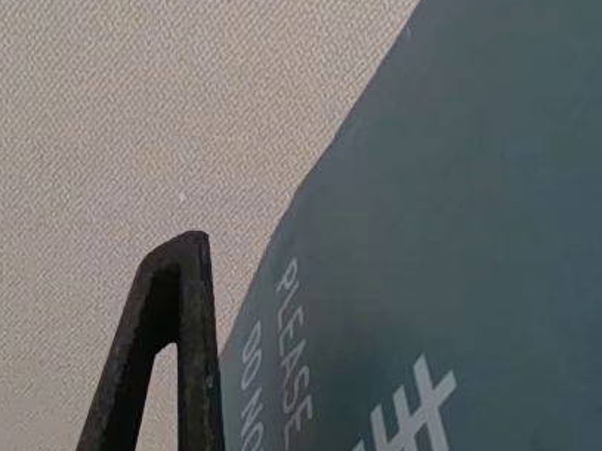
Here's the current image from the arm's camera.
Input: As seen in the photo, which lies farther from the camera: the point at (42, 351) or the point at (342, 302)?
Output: The point at (42, 351) is more distant.
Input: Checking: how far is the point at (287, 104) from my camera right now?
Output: Approximately 27.2 centimeters.
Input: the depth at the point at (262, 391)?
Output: It's 13.5 centimeters away.
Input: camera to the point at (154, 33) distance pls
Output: Depth: 25.9 centimeters.
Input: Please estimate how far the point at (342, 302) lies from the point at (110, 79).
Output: I'd say 16.3 centimeters.
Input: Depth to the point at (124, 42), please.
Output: Estimated at 25.9 centimeters.
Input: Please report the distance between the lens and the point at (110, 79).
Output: The camera is 26.3 centimeters from the point at (110, 79).
